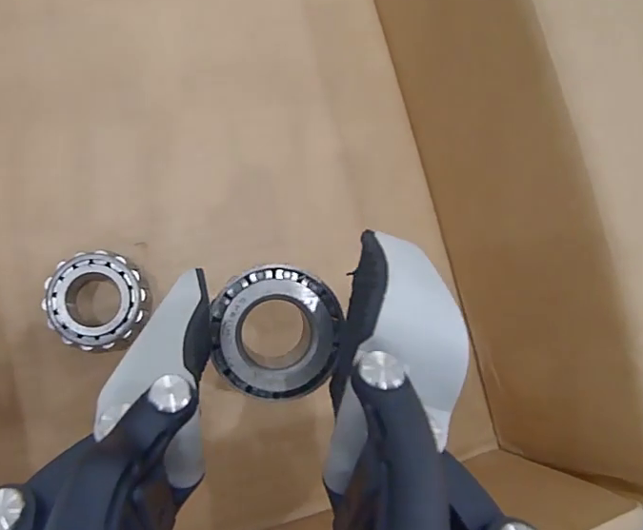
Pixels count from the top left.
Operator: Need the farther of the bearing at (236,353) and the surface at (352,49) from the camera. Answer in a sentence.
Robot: The surface at (352,49) sits farther back.
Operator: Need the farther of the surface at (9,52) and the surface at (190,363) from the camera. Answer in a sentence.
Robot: The surface at (9,52) sits farther back.
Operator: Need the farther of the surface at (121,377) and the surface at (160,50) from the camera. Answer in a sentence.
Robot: The surface at (160,50) sits farther back.
